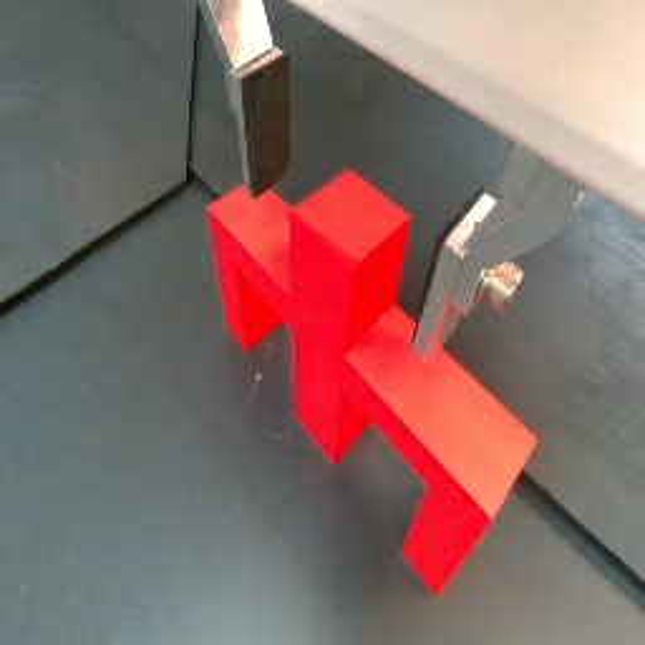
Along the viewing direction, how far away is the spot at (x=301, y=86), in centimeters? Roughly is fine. The spot at (x=301, y=86) sits about 26 centimeters away.
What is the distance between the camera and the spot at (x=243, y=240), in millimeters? It's 180 millimeters away.
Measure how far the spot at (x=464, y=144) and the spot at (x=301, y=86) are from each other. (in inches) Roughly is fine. Around 4 inches.
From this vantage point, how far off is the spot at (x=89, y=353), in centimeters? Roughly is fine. 23 centimeters, roughly.
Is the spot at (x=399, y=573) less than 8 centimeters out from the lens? No
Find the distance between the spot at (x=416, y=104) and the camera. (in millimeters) The spot at (x=416, y=104) sits about 223 millimeters away.
